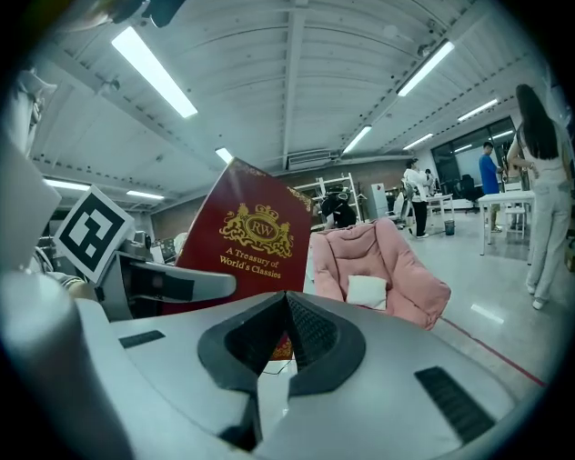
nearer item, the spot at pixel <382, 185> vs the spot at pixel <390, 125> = the spot at pixel <390, 125>
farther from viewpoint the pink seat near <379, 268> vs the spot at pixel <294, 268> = the pink seat near <379, 268>
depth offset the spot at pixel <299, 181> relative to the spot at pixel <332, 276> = 3.51 meters
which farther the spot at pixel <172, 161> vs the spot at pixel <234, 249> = the spot at pixel <172, 161>
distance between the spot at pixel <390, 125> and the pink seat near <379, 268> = 3.96 meters
